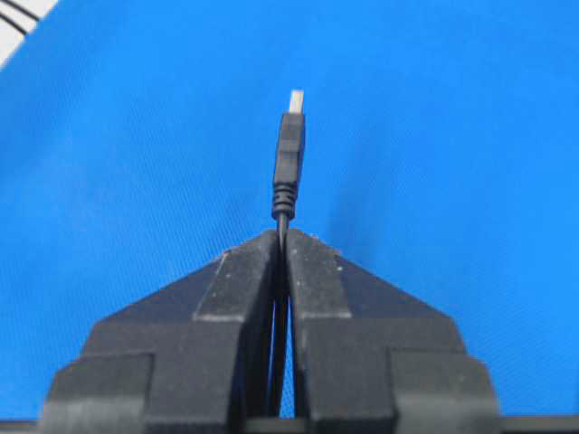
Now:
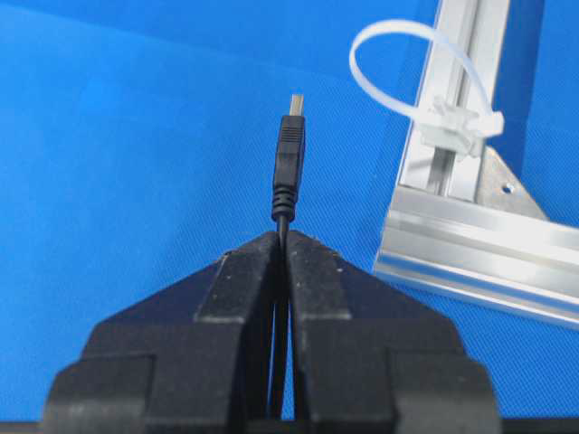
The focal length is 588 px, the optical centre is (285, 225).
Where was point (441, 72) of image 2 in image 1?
out of view
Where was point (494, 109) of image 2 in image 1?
out of view
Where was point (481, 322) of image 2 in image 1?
out of view
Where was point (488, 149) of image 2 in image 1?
out of view
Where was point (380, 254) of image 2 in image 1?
out of view
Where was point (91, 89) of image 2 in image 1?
out of view
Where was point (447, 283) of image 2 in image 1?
out of view
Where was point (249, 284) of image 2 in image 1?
on the gripper
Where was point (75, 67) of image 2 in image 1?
out of view
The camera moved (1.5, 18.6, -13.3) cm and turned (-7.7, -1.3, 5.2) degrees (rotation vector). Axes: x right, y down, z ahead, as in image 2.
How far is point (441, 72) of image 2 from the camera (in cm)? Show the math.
Same point in image 1: out of view, so can't triangulate
Estimated depth ~ 24.9 cm
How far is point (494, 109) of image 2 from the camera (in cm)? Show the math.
Same point in image 1: out of view, so can't triangulate
Estimated depth ~ 27.4 cm
